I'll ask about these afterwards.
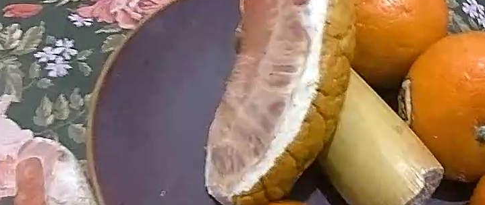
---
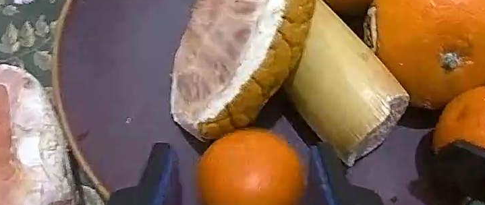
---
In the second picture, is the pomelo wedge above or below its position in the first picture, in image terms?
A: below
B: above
B

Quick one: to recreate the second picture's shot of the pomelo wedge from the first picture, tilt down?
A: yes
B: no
A

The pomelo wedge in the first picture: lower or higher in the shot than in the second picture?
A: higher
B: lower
B

